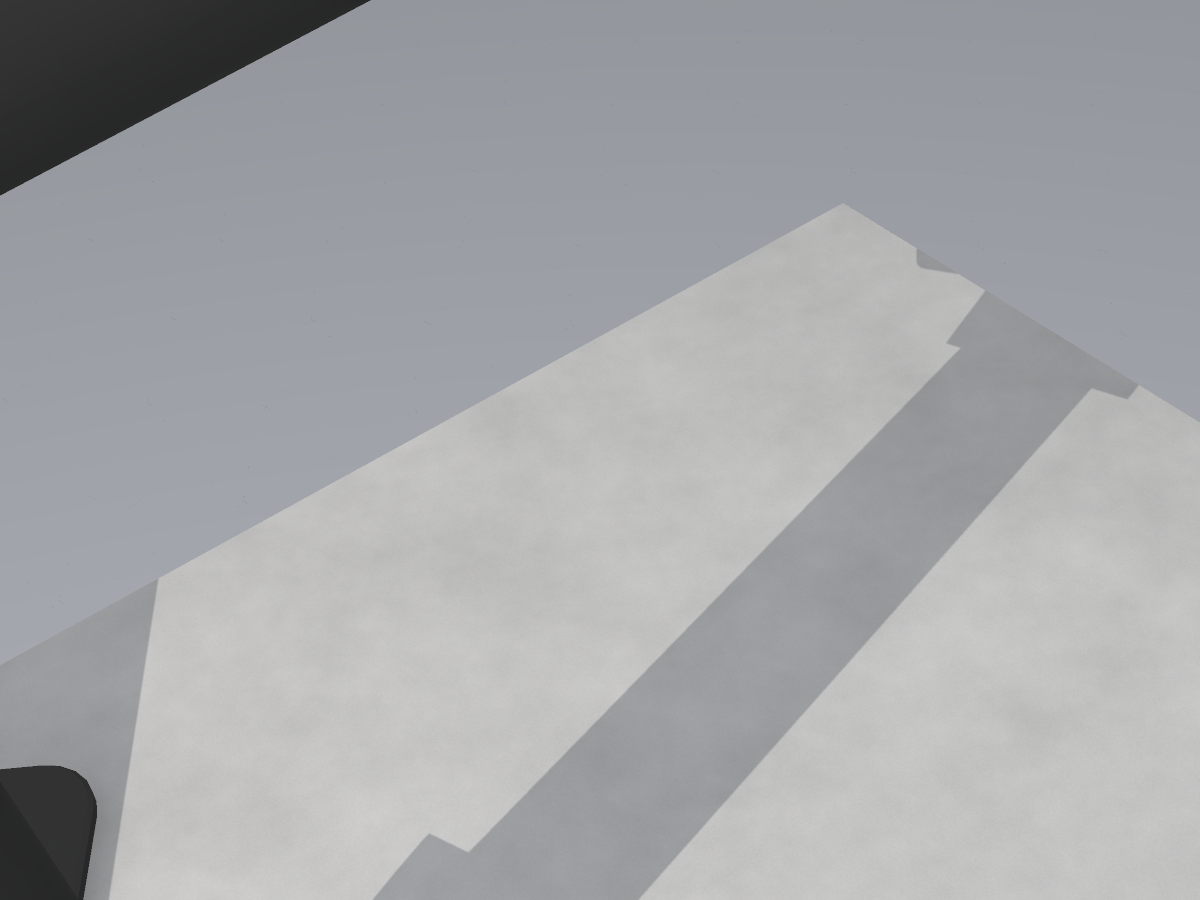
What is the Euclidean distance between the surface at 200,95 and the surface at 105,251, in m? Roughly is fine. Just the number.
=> 0.4
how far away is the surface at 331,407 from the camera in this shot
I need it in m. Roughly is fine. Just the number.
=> 2.3
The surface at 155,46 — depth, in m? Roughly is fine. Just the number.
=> 0.4
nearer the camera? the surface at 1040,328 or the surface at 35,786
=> surface at 35,786
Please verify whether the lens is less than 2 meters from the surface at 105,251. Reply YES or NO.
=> NO
